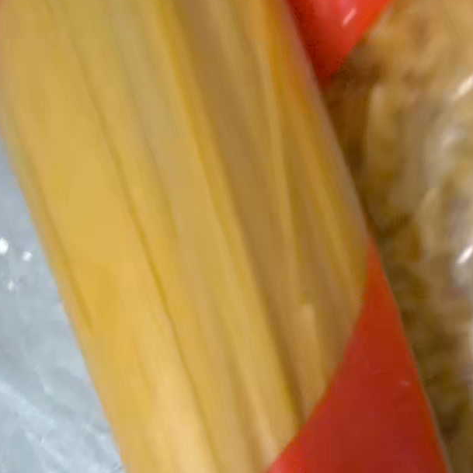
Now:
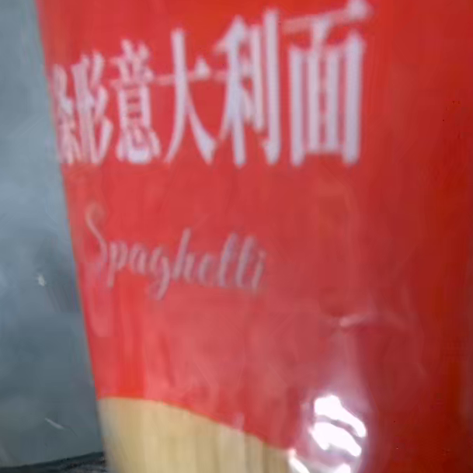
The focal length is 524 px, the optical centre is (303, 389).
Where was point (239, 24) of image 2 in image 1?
out of view
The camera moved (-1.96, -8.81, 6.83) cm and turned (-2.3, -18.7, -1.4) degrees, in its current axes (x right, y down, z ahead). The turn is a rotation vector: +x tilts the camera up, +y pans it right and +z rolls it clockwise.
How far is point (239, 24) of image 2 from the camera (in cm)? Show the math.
Match in image 1: out of view, so can't triangulate
Depth by eye ≈ 5.1 cm
